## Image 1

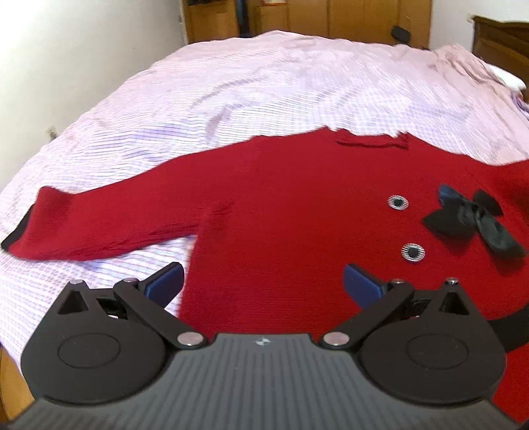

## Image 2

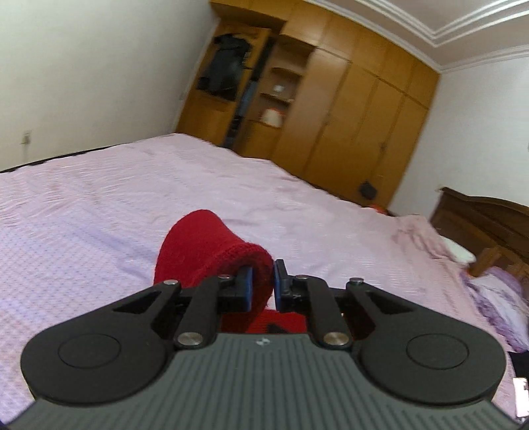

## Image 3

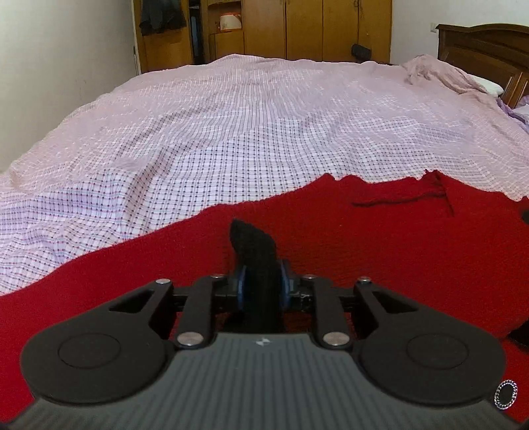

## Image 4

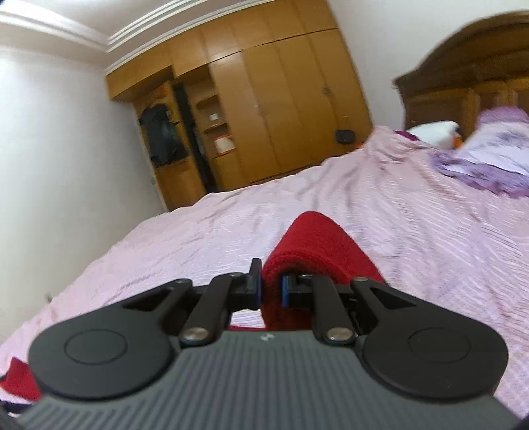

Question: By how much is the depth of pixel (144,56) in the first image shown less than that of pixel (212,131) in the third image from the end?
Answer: 1032mm

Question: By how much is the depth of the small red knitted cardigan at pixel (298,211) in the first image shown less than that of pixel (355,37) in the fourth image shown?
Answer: 1762mm

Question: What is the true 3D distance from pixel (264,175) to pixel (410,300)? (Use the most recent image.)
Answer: 2743mm

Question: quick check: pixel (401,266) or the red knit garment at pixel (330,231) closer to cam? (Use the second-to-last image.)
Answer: Pixel (401,266)

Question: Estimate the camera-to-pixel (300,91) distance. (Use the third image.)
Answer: 559mm

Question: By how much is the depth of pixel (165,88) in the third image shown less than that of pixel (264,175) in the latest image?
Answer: 2104mm

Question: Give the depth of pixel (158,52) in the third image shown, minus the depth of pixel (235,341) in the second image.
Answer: 2266mm

